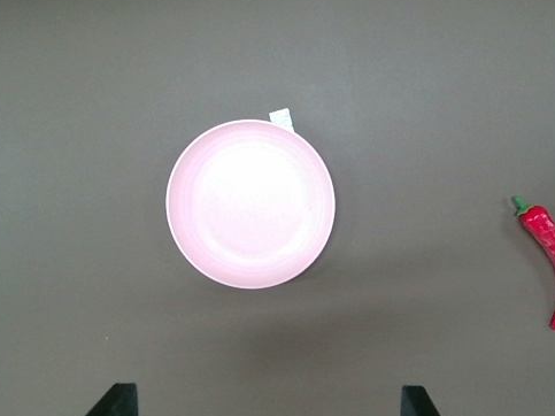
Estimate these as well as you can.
(1) In this picture, how far from the camera is the pink plate at [252, 203]? Roughly is fine. Reply in plain English.
Solution: Roughly 542 mm.
(2) I want to know how far pixel [123, 137] is from the camera. Roughly is fine. Reply in plain English.
Solution: 552 mm, roughly.
(3) In this picture, how far from the camera is pixel [45, 180]? Roughly is fine. Reply in plain English.
Solution: The camera is 563 mm from pixel [45, 180].
(4) Tell me how far it is between the pink plate at [252, 203] and pixel [306, 301]. Roughly is fine. Reply in plain English.
Solution: Looks like 139 mm.
